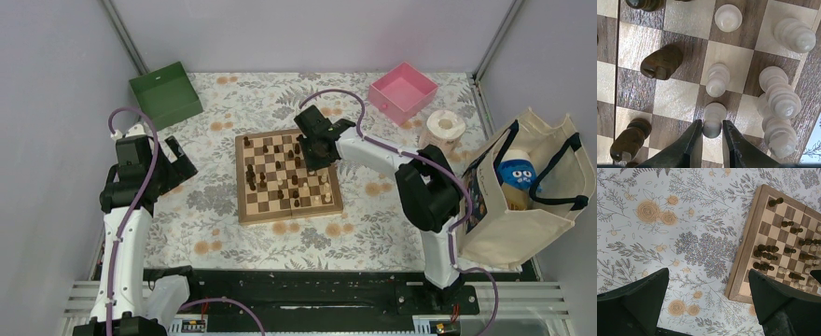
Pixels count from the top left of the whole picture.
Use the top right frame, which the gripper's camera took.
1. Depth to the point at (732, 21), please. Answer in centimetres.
11.8 centimetres.
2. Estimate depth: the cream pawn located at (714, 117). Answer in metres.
0.147 metres.
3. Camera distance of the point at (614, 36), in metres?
0.155 metres.
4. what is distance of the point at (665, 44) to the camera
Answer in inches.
6.0 inches.
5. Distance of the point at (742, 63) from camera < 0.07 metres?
No.
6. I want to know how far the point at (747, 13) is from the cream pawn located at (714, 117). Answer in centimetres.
6.7 centimetres.
